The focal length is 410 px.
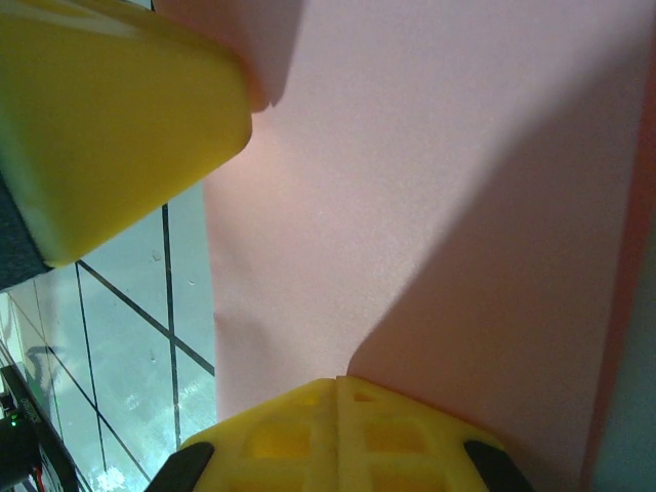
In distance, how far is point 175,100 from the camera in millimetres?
62

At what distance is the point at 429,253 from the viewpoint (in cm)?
7.2

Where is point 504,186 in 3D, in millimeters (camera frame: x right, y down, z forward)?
(27, -10, 61)

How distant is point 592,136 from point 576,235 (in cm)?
1.3

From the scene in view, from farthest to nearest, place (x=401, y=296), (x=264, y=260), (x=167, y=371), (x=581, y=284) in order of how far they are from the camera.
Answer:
1. (x=167, y=371)
2. (x=264, y=260)
3. (x=401, y=296)
4. (x=581, y=284)

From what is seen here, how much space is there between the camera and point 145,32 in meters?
0.062

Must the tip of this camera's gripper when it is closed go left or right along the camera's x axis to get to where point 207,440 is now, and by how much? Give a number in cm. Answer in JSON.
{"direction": "left", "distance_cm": 2.2}

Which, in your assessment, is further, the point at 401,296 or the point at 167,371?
the point at 167,371

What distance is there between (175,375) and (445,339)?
0.119m

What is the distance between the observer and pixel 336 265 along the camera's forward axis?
8.8 cm

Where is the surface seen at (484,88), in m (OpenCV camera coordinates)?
(0.023, -0.024, 0.060)

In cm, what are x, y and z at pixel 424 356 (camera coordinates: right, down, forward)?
(1.9, 2.0, 7.7)

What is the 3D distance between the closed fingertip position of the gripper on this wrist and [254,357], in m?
0.033

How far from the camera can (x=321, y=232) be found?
8.9 centimetres

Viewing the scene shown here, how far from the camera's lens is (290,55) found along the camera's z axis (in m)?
0.084

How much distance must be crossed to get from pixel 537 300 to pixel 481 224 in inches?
0.56

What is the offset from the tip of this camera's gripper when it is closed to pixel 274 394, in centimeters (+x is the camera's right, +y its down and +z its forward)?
(-1.7, 0.6, 2.1)

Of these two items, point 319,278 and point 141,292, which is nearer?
point 319,278

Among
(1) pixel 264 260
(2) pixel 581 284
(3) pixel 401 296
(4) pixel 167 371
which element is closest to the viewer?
(2) pixel 581 284

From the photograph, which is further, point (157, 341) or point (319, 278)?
point (157, 341)

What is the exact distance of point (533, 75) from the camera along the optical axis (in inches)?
2.18

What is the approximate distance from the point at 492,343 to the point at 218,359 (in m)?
0.091

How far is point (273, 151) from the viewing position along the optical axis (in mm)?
93

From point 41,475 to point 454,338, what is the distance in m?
0.478

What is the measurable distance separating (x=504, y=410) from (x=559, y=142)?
4.4cm

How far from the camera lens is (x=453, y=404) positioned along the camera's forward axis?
0.075 meters

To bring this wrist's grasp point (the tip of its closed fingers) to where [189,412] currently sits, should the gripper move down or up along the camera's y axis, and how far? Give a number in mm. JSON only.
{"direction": "down", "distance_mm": 28}
